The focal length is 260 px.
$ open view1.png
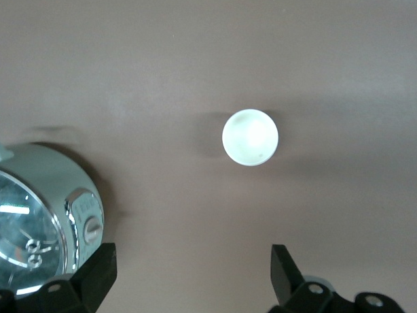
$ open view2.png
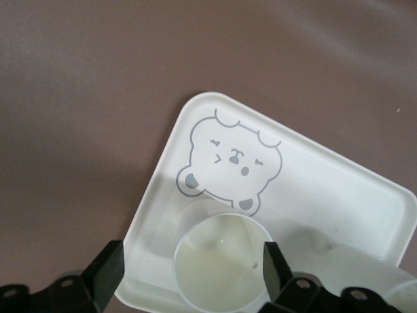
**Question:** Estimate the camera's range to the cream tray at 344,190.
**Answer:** The cream tray at 344,190 sits about 0.295 m away.

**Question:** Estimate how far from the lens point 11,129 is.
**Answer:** Depth: 0.228 m.

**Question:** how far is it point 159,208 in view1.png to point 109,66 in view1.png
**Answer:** Approximately 0.257 m.

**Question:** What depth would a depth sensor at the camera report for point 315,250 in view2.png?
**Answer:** Somewhere near 0.295 m.

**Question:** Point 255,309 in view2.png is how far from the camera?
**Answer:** Its depth is about 0.290 m.

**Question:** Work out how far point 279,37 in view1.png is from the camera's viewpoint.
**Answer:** Point 279,37 in view1.png sits about 0.413 m away.

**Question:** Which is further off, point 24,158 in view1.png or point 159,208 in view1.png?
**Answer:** Point 159,208 in view1.png is more distant.

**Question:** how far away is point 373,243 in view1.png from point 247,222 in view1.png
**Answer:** 0.232 m

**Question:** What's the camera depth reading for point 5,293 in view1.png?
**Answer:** Close to 0.101 m.

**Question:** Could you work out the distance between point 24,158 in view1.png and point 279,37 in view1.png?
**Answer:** Around 0.423 m, point to point.

